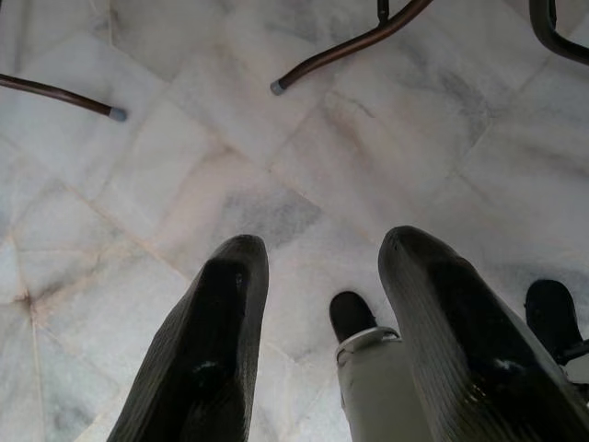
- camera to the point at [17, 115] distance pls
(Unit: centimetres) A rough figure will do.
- That's 83 centimetres.
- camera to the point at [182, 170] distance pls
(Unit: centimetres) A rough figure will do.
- That's 75 centimetres.
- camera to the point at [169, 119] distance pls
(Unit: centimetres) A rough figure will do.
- That's 77 centimetres.
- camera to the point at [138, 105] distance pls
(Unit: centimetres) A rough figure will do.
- That's 79 centimetres.
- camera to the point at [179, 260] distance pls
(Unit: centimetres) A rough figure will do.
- That's 71 centimetres.
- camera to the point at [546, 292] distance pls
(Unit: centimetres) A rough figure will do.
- That's 63 centimetres.
